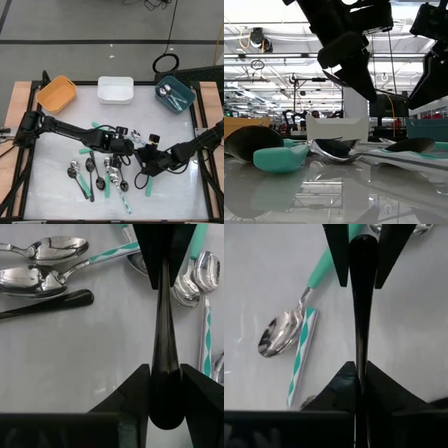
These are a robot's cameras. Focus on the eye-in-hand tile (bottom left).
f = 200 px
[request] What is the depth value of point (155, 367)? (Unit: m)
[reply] It's 0.089m away.
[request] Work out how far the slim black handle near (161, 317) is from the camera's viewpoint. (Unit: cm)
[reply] That's 9.3cm.
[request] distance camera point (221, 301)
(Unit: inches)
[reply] Depth: 8.8in.
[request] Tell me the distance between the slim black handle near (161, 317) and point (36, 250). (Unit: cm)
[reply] Close to 14.2cm.
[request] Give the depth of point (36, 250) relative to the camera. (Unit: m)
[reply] Roughly 0.184m.
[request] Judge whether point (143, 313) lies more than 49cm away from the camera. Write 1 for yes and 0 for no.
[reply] 0
